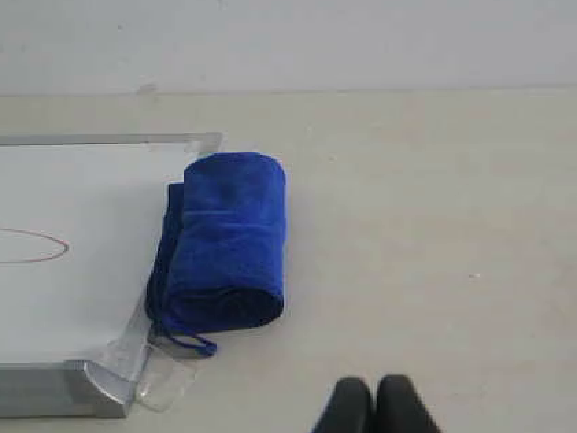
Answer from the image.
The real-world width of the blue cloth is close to 7.9 centimetres.
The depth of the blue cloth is 40.2 centimetres.
